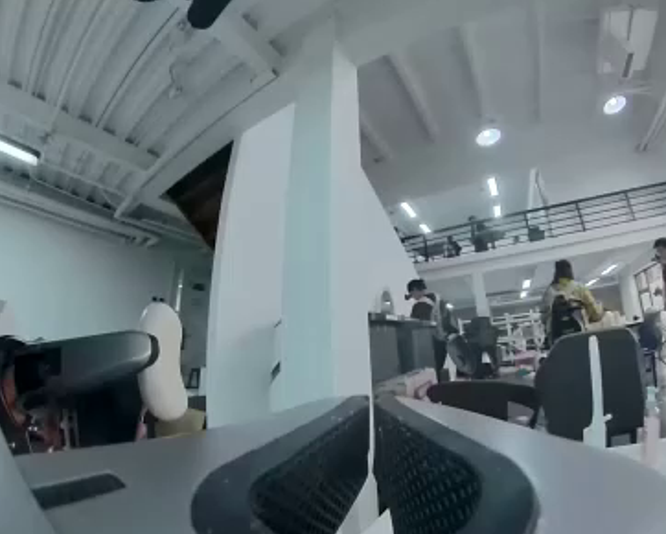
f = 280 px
Let me check the distance from point (321,69) to point (344,8).
(A) 0.89 m
(B) 1.46 m
(C) 0.54 m
C
Of the two, point (455,70) and point (344,8), which is closest to the camera?
(A) point (455,70)
(B) point (344,8)
B
What's the depth to point (508,354)?
(A) 4.97 m
(B) 3.53 m
(C) 2.51 m
A
i need the depth for point (321,69)
(A) 1.19 m
(B) 0.61 m
(C) 2.34 m
(D) 4.59 m
A
Distance, point (508,354) to point (493,290)?
(A) 1.62 m
(B) 1.14 m
A
